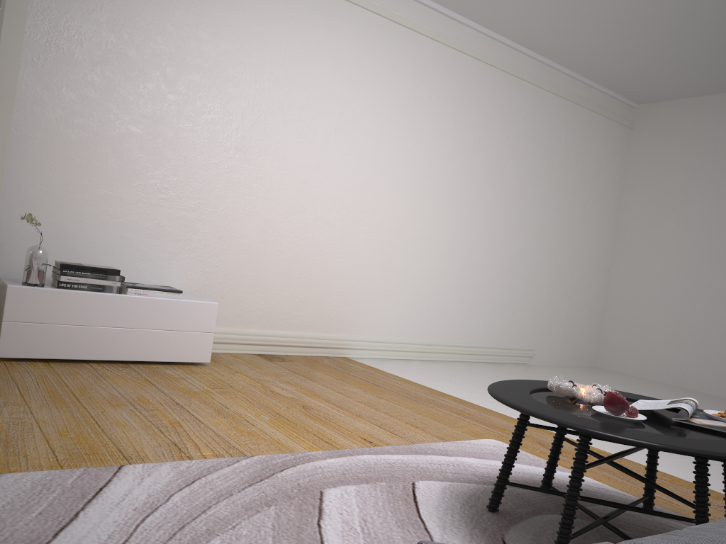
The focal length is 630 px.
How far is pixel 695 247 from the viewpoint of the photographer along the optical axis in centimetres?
684

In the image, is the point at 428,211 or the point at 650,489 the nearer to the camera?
the point at 650,489

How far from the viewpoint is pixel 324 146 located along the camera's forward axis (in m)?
5.08

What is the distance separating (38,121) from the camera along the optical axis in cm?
386

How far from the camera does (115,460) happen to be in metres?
2.20

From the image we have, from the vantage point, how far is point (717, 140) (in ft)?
22.3

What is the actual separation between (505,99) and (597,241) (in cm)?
219

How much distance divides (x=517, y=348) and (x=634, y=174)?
266 cm

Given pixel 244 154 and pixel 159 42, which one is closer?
pixel 159 42

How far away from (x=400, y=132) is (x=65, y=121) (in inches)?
105

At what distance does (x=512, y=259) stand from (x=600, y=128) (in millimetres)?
2040

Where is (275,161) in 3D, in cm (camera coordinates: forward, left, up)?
(484, 87, 86)

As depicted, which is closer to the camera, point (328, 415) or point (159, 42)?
point (328, 415)

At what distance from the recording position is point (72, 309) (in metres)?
3.60

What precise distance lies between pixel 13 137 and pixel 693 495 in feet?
13.7

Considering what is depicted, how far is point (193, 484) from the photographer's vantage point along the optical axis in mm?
2057

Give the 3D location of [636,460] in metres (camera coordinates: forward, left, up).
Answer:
(3.30, -1.31, -0.99)

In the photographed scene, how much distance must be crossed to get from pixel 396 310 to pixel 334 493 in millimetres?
3567

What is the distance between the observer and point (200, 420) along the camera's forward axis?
2846 millimetres

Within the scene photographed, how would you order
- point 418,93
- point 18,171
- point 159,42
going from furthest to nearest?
point 418,93 → point 159,42 → point 18,171

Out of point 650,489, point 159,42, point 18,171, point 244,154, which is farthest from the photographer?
point 244,154

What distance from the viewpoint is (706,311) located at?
21.9ft

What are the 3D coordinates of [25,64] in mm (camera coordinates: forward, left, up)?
(3796, 2194, 1262)
